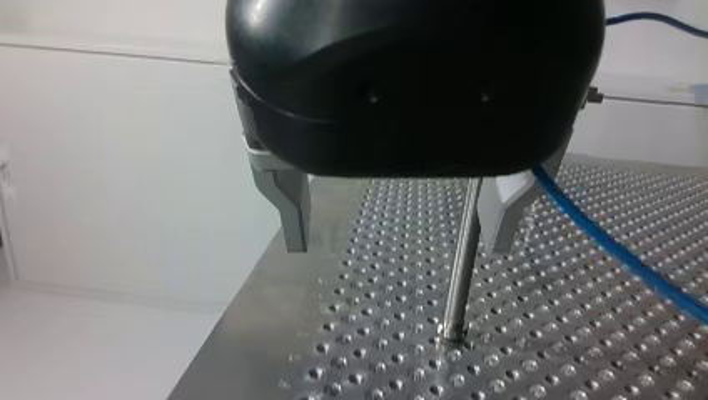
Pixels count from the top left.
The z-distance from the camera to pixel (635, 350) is 292 mm.
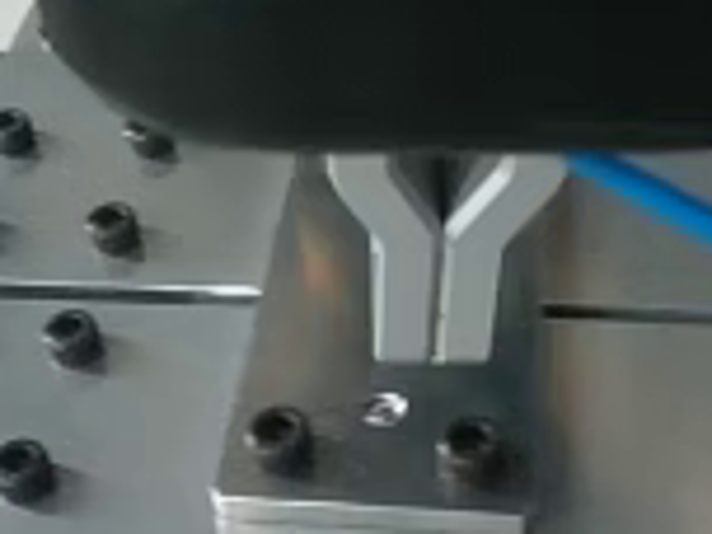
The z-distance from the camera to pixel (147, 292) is 264 mm.
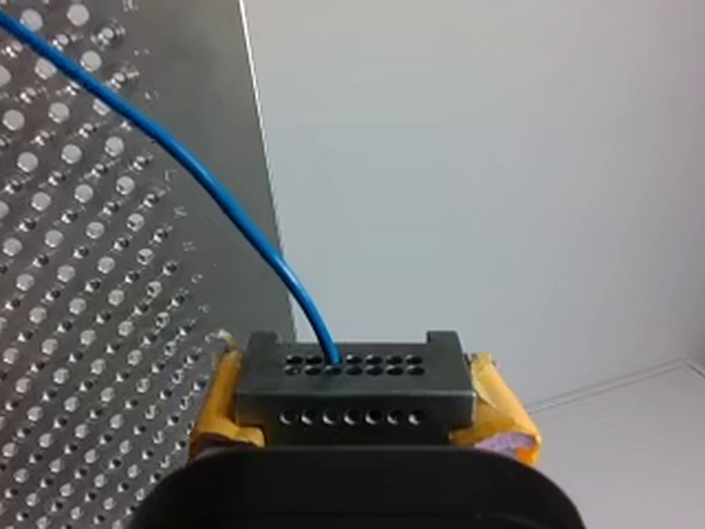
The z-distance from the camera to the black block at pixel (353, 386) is 111 mm.
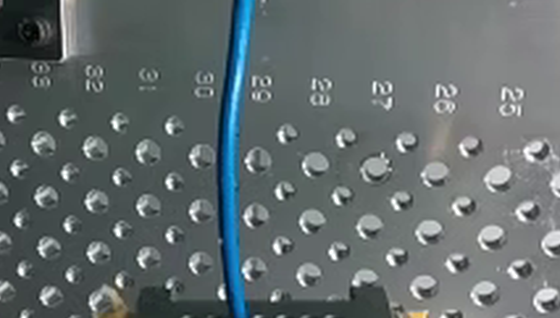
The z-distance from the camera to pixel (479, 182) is 262 mm.
